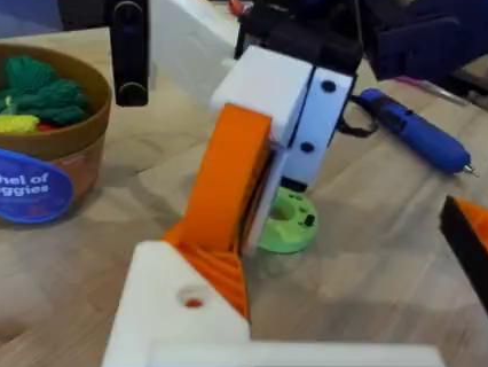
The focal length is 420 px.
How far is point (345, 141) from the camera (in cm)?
60.2
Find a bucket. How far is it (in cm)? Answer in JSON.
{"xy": [16, 178], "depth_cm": 29.2}
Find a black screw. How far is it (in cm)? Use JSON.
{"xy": [329, 86], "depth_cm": 19.7}
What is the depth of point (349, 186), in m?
0.517
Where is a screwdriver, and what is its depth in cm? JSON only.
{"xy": [426, 139], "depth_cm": 61.0}
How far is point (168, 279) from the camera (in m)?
0.110
